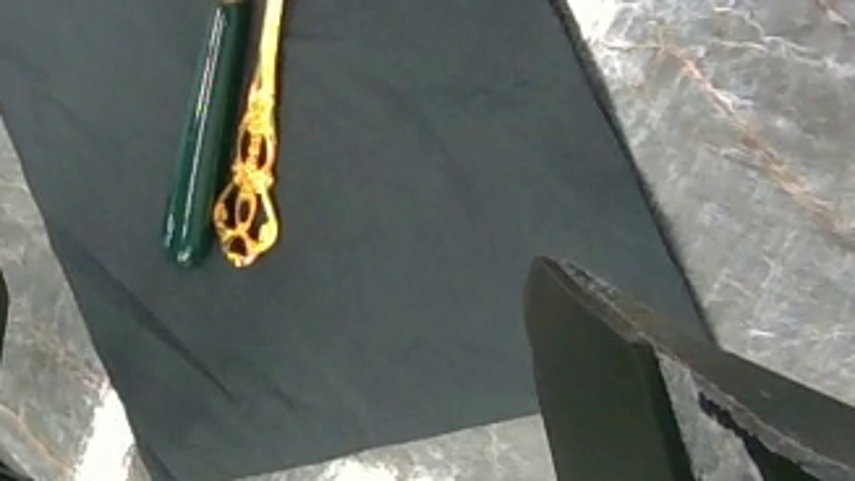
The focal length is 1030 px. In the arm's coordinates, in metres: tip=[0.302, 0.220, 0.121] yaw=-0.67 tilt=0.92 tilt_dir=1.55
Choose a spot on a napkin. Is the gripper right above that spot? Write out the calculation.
Napkin: pixel (453, 168)
Going straight down, the gripper lands at: (557, 167)
Error right in the picture ~ -0.026 m
Error up in the picture ~ -0.004 m
Picture right, in the arm's axes = (cos(yaw), sin(yaw)) = (cos(-0.67), sin(-0.67)) = (0.784, -0.621)
Picture up, in the arm's axes = (-sin(yaw), cos(yaw)) = (0.621, 0.784)
Move = error right * picture right + error up * picture up = -0.026 * (0.784, -0.621) + (-0.004) * (0.621, 0.784) = (-0.023, 0.013) m
New position = tip + move = (0.302, 0.220) + (-0.023, 0.013) = (0.279, 0.233) m
Length of the move = sqrt((-0.023)**2 + 0.013**2) = 0.026 m
Lined up (within 0.02 m)? 0.026 >= 0.02, so no
